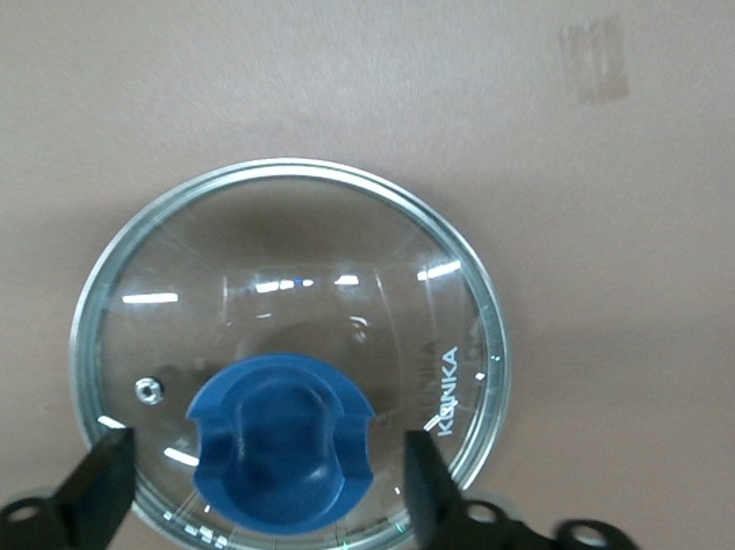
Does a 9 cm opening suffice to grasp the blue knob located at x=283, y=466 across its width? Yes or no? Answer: yes
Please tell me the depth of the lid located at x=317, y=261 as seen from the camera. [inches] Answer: The lid located at x=317, y=261 sits about 7.9 in away.
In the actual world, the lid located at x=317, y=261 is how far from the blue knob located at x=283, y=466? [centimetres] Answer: I'd say 7.4 cm.
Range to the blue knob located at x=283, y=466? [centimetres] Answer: Maybe 16.9 cm.
